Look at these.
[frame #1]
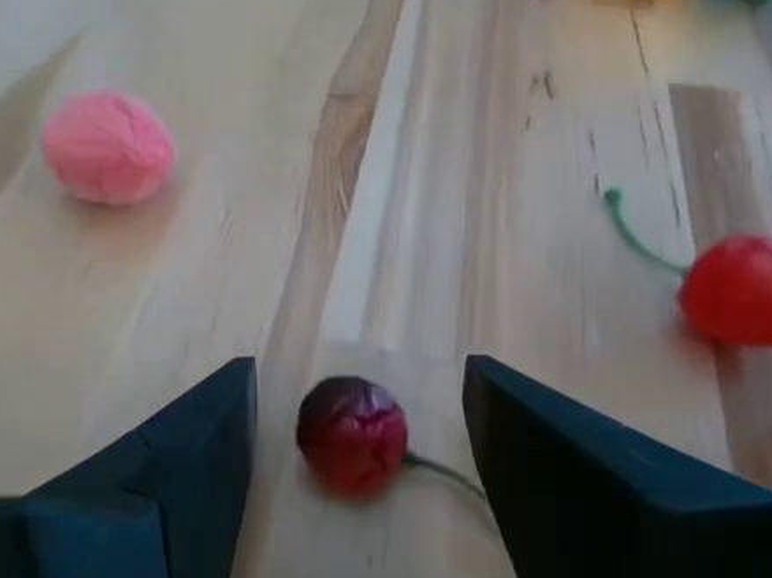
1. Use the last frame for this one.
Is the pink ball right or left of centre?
left
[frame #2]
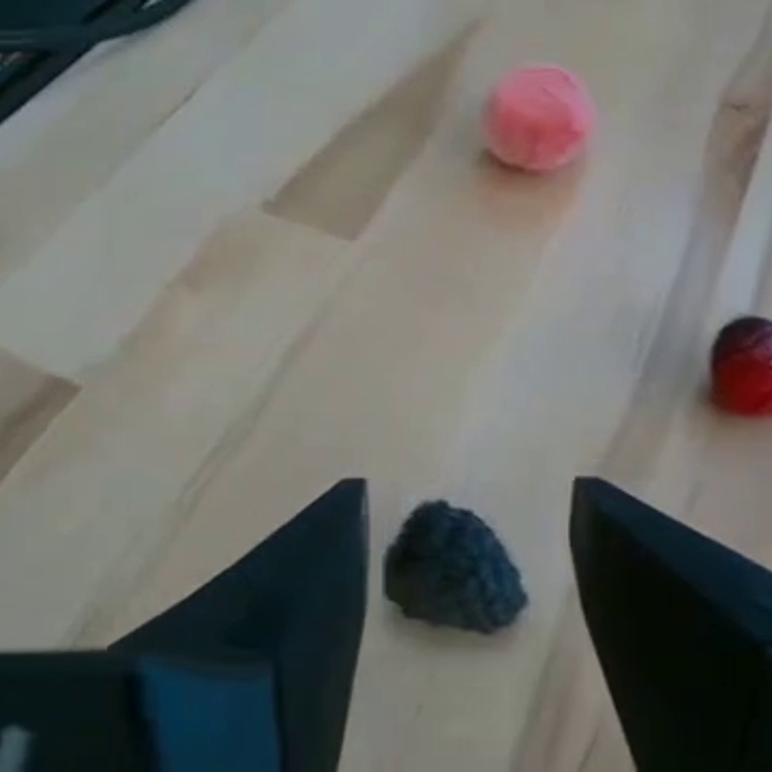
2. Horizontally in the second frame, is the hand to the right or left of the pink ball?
left
